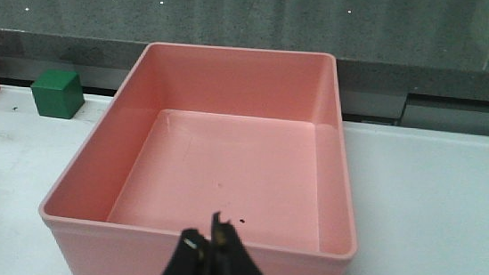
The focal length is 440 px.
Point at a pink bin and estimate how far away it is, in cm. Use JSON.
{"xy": [231, 131], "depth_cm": 58.0}
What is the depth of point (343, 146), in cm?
39.7
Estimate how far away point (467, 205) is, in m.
0.478
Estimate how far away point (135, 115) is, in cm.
52.3
